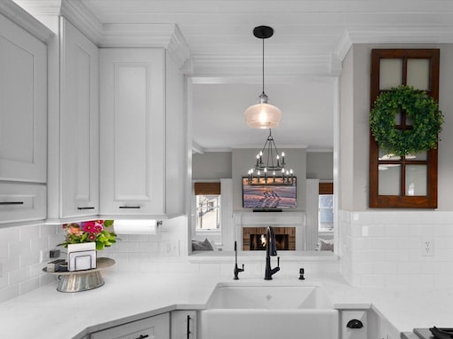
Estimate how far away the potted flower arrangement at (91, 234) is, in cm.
195.2
